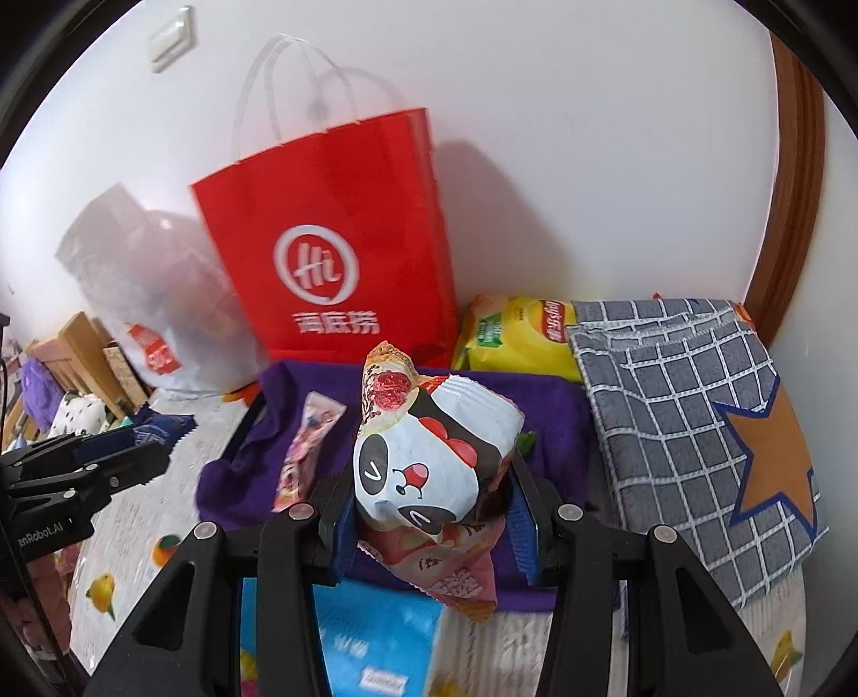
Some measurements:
> What's farther from the viewpoint: the pink packet at x=323, y=412 or the panda-print snack bag at x=436, y=441?
Between the pink packet at x=323, y=412 and the panda-print snack bag at x=436, y=441, the more distant from the lens is the pink packet.
> Ignore everything else; how wide is the panda-print snack bag at x=436, y=441?
In reality, the panda-print snack bag at x=436, y=441 is 4.0 centimeters wide.
